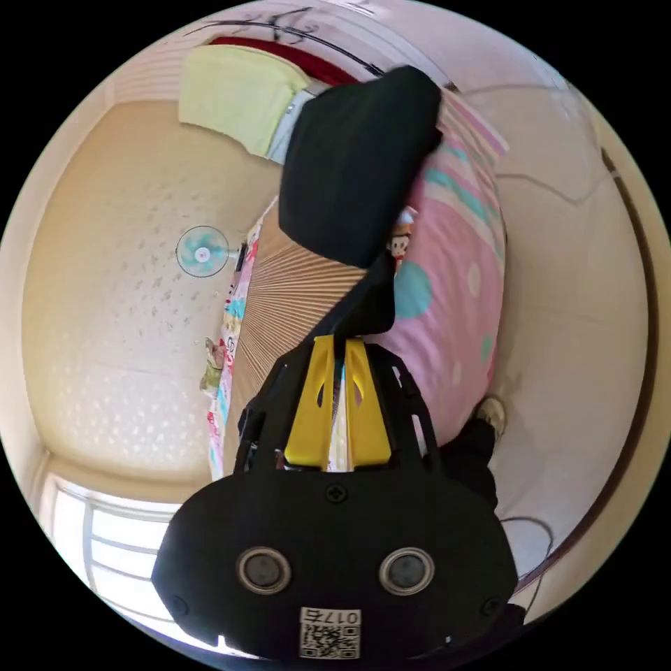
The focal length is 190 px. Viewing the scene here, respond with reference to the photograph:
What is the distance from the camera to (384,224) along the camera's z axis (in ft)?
0.457

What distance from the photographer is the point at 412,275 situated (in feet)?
0.451

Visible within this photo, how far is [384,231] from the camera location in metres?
0.142
